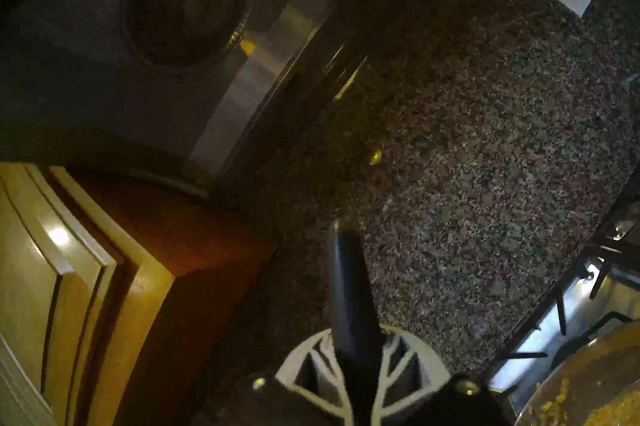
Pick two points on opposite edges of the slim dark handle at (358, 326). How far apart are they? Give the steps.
Physical size ≈ 1.7 cm
Edges: (331, 333), (378, 322)
Size in pixels = √((378 - 331)² + (333 - 322)²) = 48 px
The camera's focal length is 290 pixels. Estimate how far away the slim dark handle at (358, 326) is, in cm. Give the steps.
Distance from the camera = focal length · physical size / size in pixels = 290 · 1.7 / 48 = 10.3 cm
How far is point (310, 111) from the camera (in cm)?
52.2
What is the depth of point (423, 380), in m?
0.085
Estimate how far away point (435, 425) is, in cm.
6.3
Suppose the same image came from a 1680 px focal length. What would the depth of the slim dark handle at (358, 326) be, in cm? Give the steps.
Distance from the camera = focal length · physical size / size in pixels = 1680 · 1.7 / 48 = 59.5 cm
